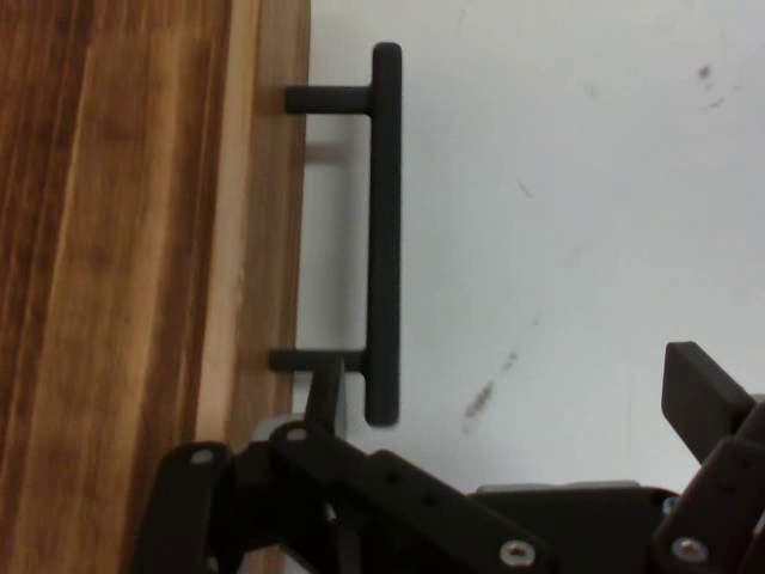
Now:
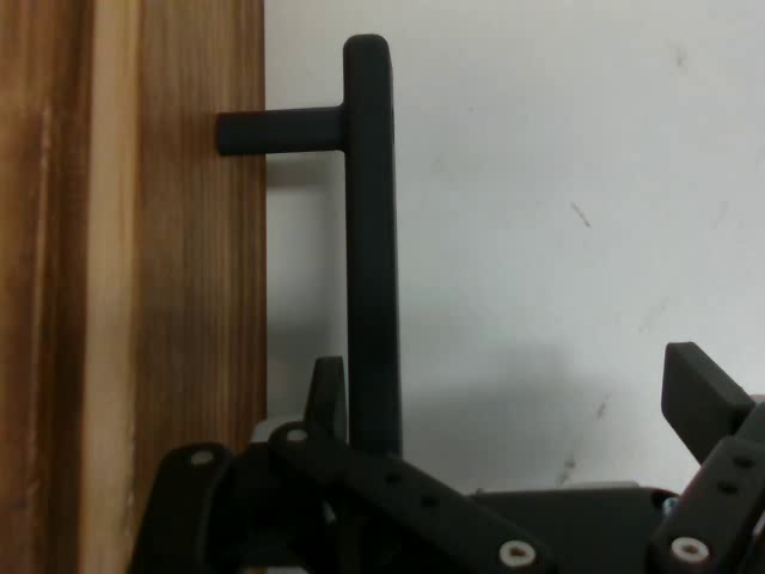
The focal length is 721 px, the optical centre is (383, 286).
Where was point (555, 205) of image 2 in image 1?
[507, 182]
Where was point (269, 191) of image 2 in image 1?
[306, 164]
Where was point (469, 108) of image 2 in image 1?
[450, 116]
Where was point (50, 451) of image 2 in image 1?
[199, 227]
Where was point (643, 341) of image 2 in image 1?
[565, 273]
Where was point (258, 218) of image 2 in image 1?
[298, 175]
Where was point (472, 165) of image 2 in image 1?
[451, 153]
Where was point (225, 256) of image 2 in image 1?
[283, 179]
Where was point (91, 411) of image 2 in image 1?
[221, 213]
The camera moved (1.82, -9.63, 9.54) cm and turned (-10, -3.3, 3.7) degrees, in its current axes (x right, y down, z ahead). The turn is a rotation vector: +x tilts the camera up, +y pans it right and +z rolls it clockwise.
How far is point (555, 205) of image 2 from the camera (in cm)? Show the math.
Same point in image 1: (507, 182)
Lens distortion: small
Corrected for the turn = (507, 182) rotated by (10, 3.3, -3.7) degrees = (545, 37)
Disparity in y = 37 - 205 = -168 px
Pixels from centre = 37 - 286 = -249 px
Depth = (focal length * move down - pixels from centre * move ahead) / disparity = (721 * (-9.63) - (-249) * 9.54) / (-168) = (-6943.23 - (-2375.46)) / (-168) = -4567.77 / (-168) = 27.2 cm
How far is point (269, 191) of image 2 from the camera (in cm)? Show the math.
Same point in image 1: (306, 164)
Lens distortion: small
Corrected for the turn = (306, 164) rotated by (10, 3.3, -3.7) degrees = (333, 34)
Disparity in y = 34 - 191 = -157 px
Pixels from centre = 34 - 286 = -252 px
Depth = (focal length * move down - pixels from centre * move ahead) / disparity = (721 * (-9.63) - (-252) * 9.54) / (-157) = (-6943.23 - (-2404.08)) / (-157) = -4539.15 / (-157) = 28.9 cm
